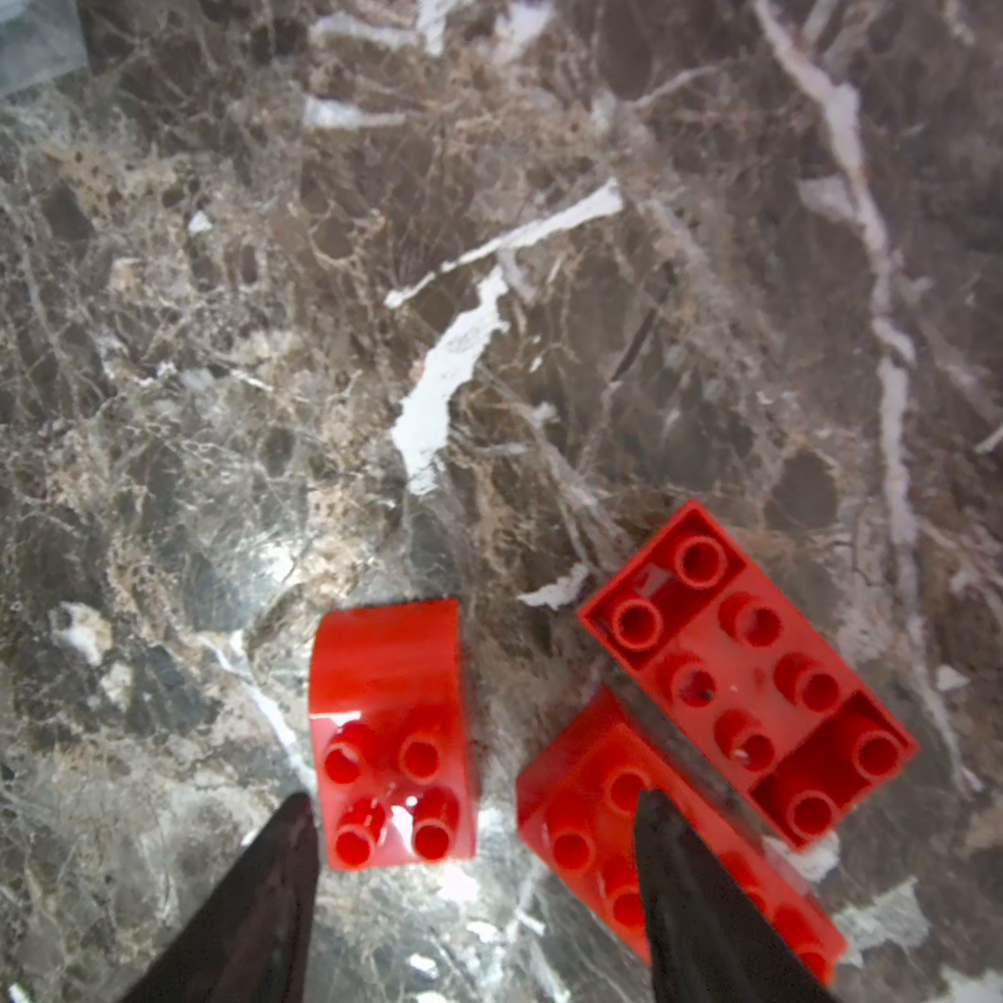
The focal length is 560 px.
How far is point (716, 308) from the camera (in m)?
0.123
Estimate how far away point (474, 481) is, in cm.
12.9
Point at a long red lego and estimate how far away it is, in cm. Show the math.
Location: (690, 614)
Opposite edges: (635, 556), (859, 800)
Size in the image = sqrt((859 - 635)^2 + (800 - 556)^2) = 331 px
Actual size: about 6.1 cm
Depth = focal length * actual size / size in the image = 560 * 6.1 / 331 = 10.3 cm
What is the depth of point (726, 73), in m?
0.119
